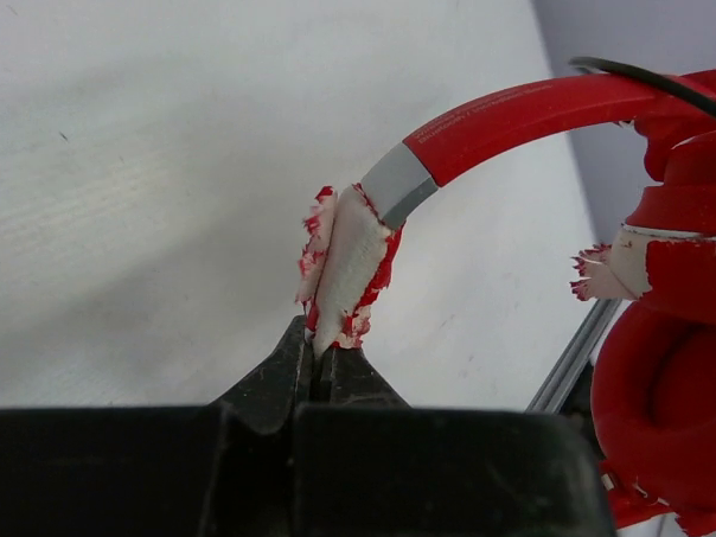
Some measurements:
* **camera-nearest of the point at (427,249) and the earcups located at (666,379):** The earcups located at (666,379).
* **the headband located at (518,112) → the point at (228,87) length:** 221 mm.
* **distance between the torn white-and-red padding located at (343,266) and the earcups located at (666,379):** 108 mm.
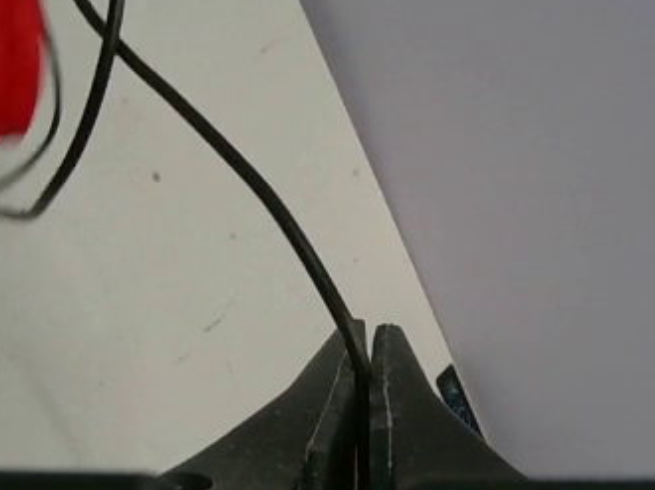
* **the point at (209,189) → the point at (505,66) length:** 249 mm.
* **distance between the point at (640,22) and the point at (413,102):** 206 mm.
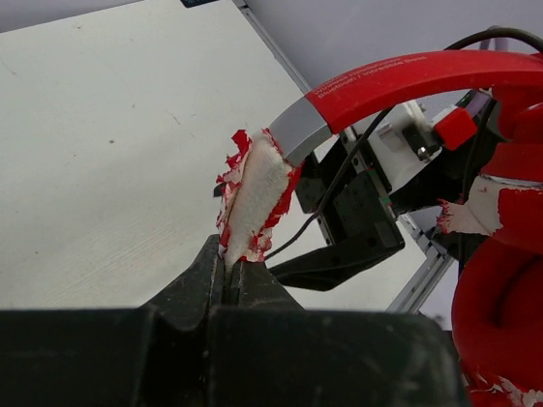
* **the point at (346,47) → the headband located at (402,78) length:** 696 mm.
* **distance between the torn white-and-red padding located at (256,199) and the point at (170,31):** 662 mm.
